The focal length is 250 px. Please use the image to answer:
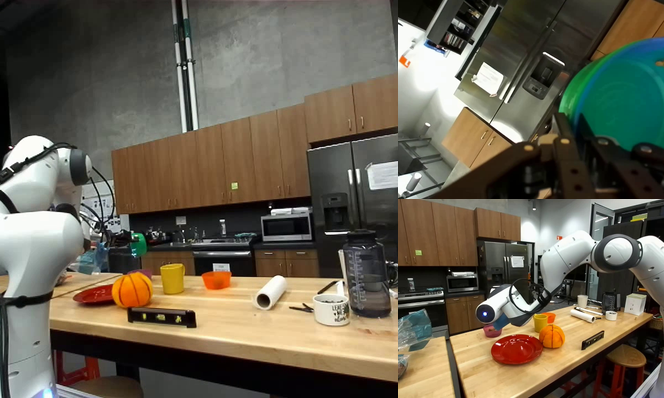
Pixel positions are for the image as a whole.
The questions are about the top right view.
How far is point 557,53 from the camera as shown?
2359 mm

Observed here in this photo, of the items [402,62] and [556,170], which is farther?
[402,62]

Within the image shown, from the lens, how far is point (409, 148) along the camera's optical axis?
4.264 meters

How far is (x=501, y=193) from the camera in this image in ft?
0.320

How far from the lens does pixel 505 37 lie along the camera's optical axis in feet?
8.088

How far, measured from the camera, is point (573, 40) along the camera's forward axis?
230.4 cm

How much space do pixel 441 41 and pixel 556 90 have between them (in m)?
2.317

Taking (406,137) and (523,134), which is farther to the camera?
(406,137)

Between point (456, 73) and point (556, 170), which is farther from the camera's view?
point (456, 73)

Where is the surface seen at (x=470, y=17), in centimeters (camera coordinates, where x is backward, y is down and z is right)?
(-399.0, -129.6, -94.7)

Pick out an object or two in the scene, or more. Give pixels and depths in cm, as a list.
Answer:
- blue bowl [631,102]: 21.4 cm

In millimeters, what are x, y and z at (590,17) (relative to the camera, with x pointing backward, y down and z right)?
(-2228, -718, 512)

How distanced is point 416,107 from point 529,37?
2959mm

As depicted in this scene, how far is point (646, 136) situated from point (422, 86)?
4512mm

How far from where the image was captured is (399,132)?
447.7 centimetres

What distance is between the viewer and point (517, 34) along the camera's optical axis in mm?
2427

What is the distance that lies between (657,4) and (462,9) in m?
2.727

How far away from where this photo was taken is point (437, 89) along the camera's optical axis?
451.2 centimetres
